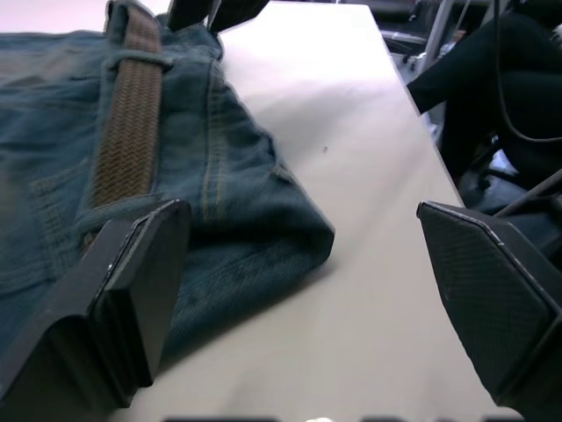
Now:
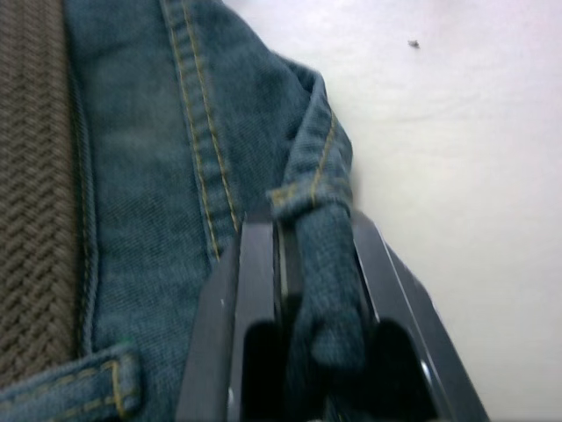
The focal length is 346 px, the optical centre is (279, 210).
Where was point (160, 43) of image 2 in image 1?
[194, 129]
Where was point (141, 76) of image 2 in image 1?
[180, 142]
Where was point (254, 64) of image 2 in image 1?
[238, 150]
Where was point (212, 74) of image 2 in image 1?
[216, 149]
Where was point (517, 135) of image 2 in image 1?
[358, 210]
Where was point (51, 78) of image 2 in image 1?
[134, 132]
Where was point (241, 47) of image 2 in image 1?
[234, 140]
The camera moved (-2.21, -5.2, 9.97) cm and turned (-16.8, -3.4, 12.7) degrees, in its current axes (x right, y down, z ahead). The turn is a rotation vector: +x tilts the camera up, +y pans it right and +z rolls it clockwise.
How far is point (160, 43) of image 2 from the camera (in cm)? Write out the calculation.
In image 1: (194, 129)
Lens distortion: small
Without the rotation = (194, 129) rotated by (16.8, 3.4, -12.7) degrees = (178, 35)
Parallax in x = 178 − 160 = 18 px
Pixels from centre = 178 − 279 = -101 px
Depth = (focal length × move right − pixels from centre × move ahead) / parallax = (346 × (-2.21) − (-101) × 9.97) / 18 = (-764.66 − (-1006.97)) / 18 = 242.31 / 18 = 13.5 cm
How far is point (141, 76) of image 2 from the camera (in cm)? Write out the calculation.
In image 1: (180, 142)
Lens distortion: small
Without the rotation = (180, 142) rotated by (16.8, 3.4, -12.7) degrees = (168, 54)
Parallax in x = 168 − 141 = 27 px
Pixels from centre = 168 − 279 = -111 px
Depth = (focal length × move right − pixels from centre × move ahead) / parallax = (346 × (-2.21) − (-111) × 9.97) / 27 = (-764.66 − (-1106.67)) / 27 = 342.01 / 27 = 12.7 cm
